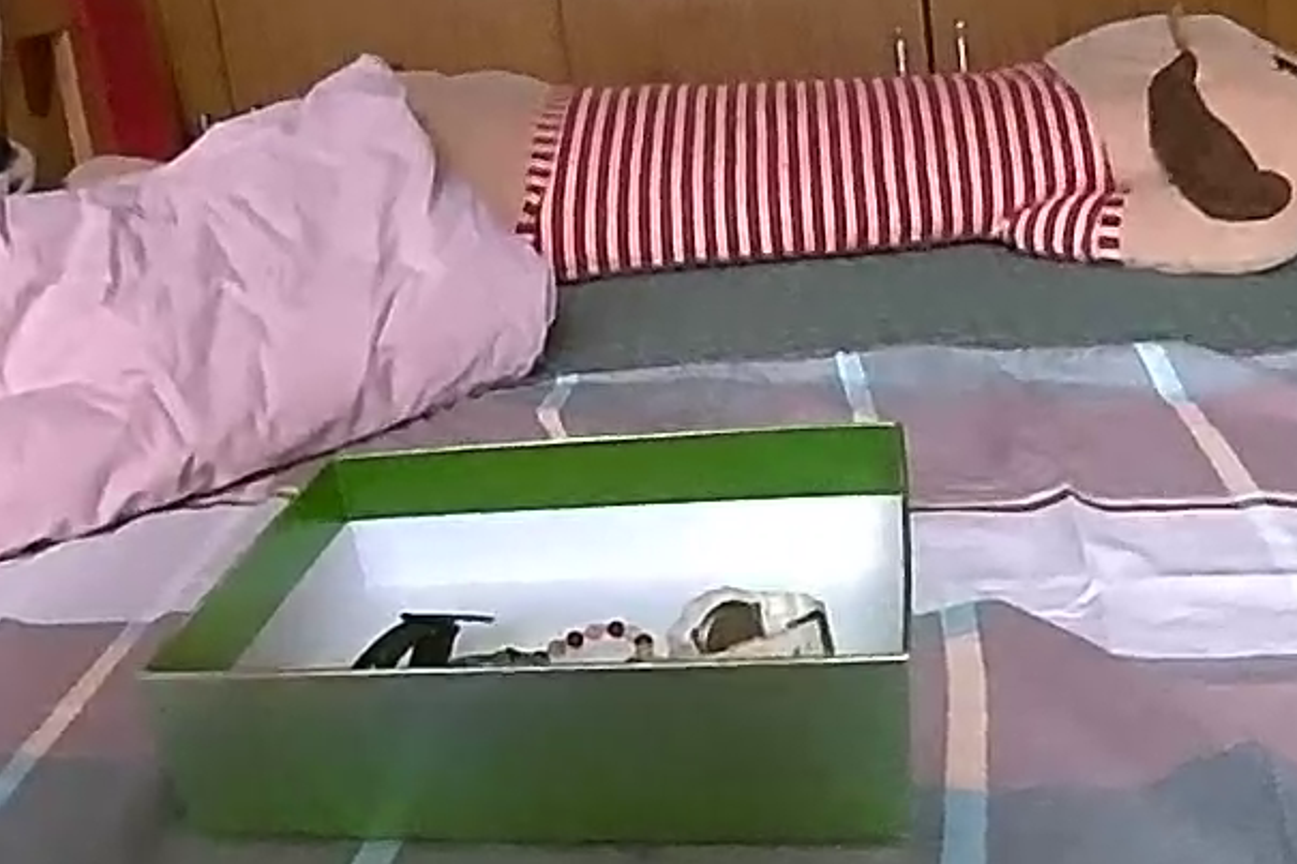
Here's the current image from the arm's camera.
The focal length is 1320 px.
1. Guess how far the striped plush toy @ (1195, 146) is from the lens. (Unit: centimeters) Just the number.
97.6
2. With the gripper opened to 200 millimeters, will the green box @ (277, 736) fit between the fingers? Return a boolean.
False
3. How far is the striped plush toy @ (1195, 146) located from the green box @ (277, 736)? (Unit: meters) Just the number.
0.913
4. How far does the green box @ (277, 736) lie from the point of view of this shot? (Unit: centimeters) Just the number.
45.8
